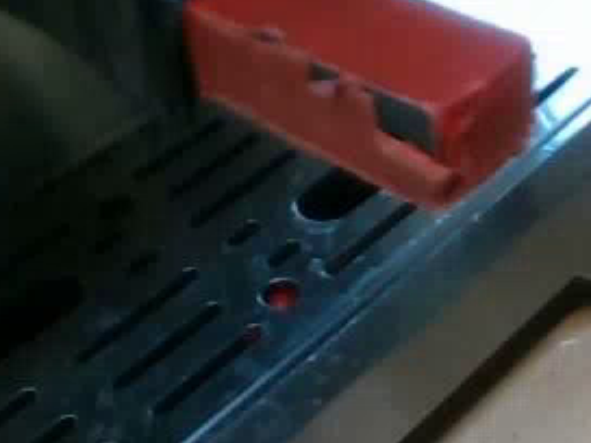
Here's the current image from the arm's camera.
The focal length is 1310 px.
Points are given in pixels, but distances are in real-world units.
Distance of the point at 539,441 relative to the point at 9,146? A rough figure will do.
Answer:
17 centimetres
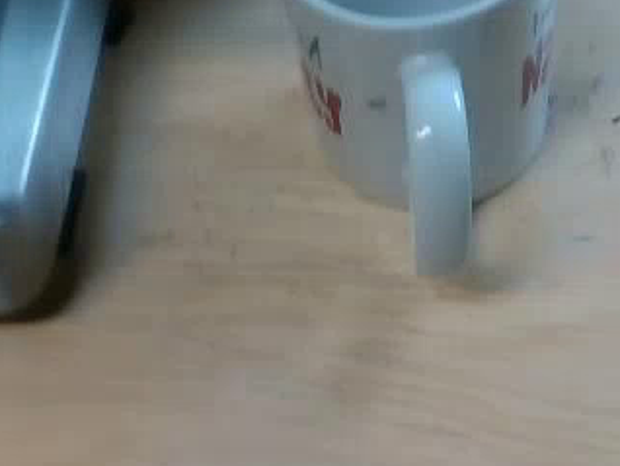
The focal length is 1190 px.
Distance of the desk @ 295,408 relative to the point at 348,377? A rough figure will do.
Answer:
2 centimetres
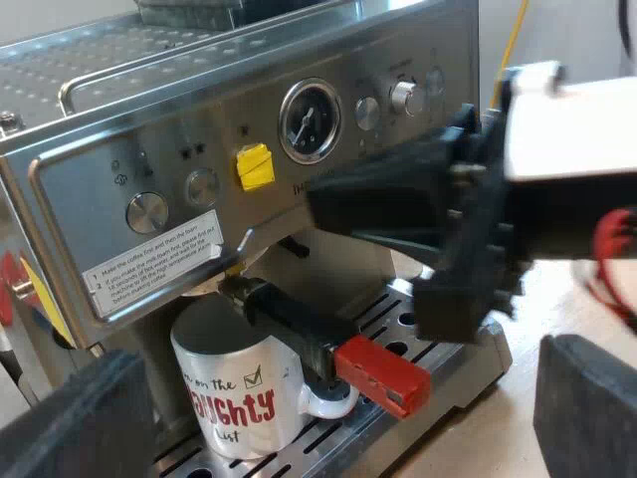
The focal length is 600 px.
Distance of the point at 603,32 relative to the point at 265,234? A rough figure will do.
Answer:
126 centimetres
